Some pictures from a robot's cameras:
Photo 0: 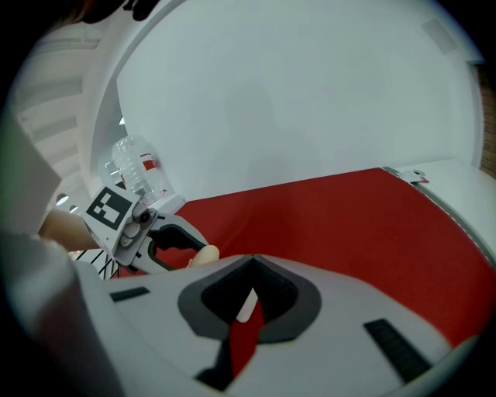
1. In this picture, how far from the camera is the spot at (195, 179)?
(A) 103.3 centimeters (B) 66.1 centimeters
(B)
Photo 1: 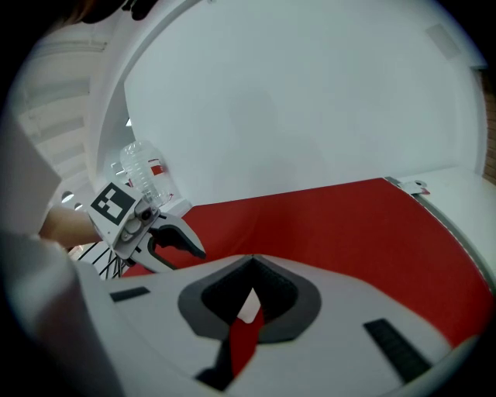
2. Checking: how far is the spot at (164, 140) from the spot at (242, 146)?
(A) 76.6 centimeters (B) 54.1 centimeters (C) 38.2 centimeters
(B)
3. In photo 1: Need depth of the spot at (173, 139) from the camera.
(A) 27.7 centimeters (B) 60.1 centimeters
(B)
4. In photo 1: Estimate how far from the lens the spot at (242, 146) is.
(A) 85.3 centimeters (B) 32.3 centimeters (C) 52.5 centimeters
(C)
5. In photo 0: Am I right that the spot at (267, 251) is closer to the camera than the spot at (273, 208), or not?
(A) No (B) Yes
(B)
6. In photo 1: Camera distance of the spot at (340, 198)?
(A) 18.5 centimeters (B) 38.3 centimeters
(B)
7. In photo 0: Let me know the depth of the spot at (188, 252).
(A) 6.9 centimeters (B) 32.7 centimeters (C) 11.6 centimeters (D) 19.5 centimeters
(B)
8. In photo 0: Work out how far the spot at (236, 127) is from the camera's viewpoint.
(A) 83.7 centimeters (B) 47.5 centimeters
(B)
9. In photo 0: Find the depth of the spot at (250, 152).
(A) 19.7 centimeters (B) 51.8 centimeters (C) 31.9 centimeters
(B)
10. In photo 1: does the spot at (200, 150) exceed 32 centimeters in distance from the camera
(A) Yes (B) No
(A)
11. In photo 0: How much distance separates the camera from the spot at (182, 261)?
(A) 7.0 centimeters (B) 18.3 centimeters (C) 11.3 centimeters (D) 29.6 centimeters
(D)
